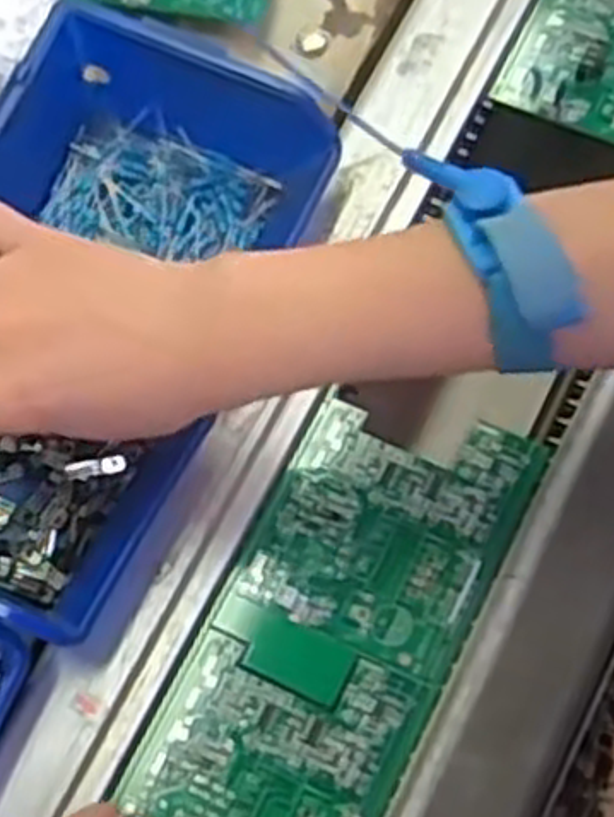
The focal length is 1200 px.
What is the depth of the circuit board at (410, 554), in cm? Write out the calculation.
Opposite edges: (246, 667), (546, 447)
Actual span ≈ 15.3 cm
Apparent span = √((546 - 246)² + (667 - 447)²) = 372 px
Distance from the camera = focal length · actual span / apparent span = 1200 · 15.3 / 372 = 49.4 cm
